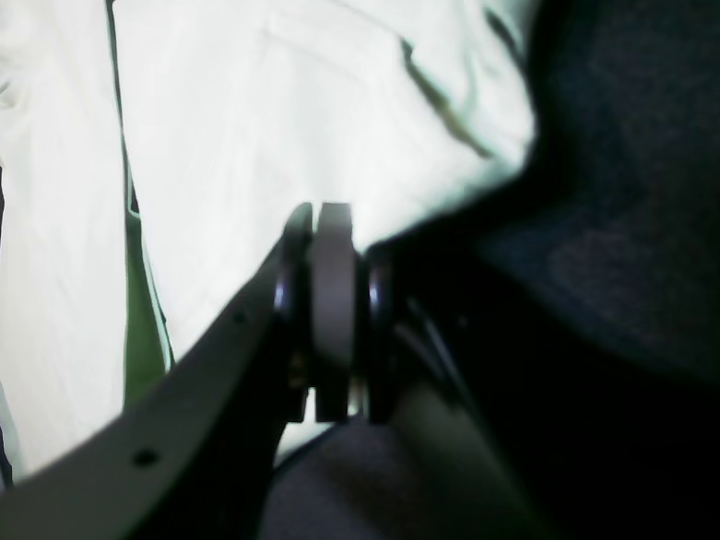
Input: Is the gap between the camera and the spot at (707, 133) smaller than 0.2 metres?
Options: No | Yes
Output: Yes
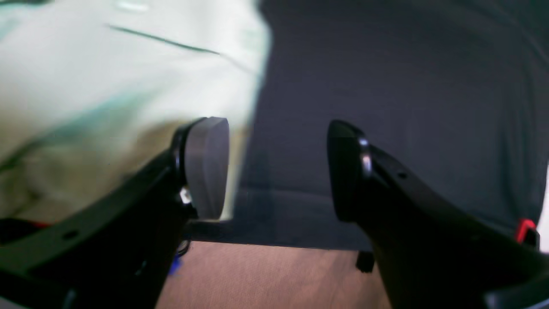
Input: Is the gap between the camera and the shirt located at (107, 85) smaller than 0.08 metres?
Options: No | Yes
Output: No
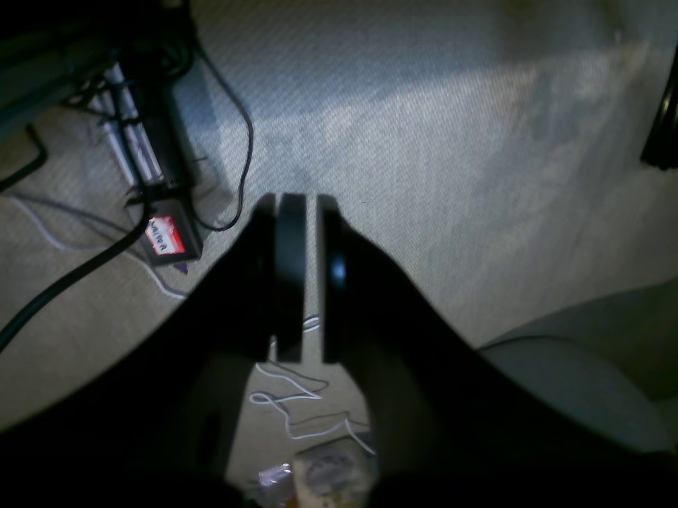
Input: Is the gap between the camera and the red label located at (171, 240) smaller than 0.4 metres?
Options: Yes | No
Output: No
